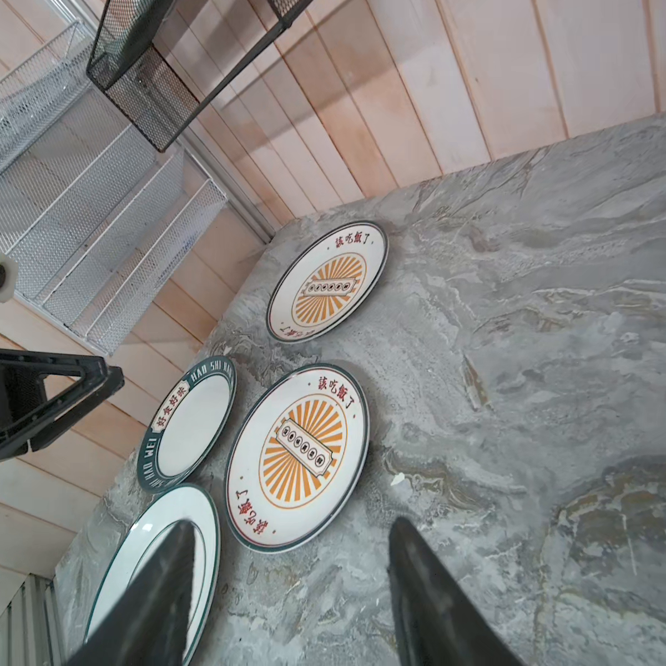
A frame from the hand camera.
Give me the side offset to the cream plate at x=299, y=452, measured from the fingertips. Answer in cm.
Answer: Right 1.3 cm.
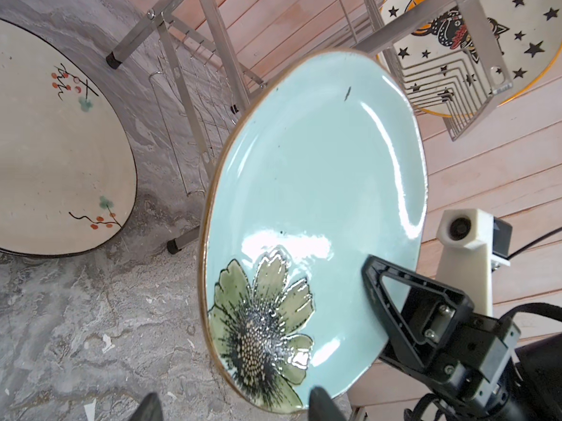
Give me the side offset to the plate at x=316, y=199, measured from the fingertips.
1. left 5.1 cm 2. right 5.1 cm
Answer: 2
